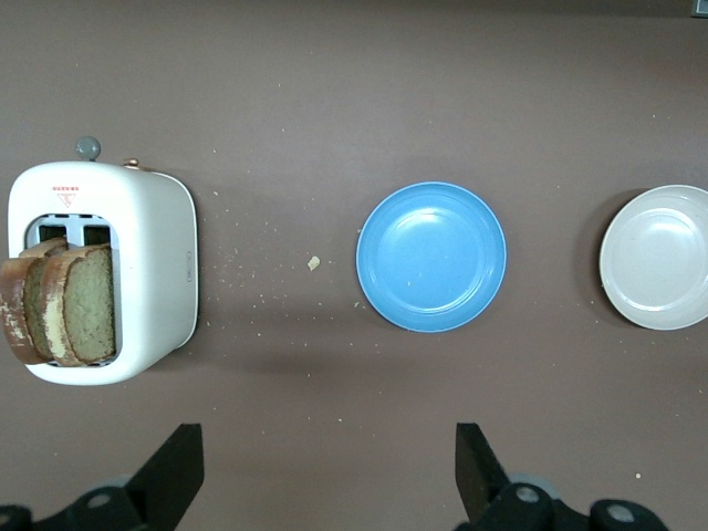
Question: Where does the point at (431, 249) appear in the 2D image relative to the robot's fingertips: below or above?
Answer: In the 2D image, the point at (431, 249) is above the robot's fingertips.

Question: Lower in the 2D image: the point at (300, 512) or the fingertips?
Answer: The point at (300, 512) is lower in the 2D image.

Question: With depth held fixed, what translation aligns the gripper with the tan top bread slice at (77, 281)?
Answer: 23.3 cm left and 3.4 cm up to line up with the tan top bread slice at (77, 281).

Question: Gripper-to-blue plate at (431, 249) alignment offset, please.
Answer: Just 10.9 cm right and 5.4 cm up.

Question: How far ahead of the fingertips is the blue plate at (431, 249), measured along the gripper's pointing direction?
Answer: Close to 42.0 cm.

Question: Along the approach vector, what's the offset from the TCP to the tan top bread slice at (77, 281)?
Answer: Estimated 20.9 cm.

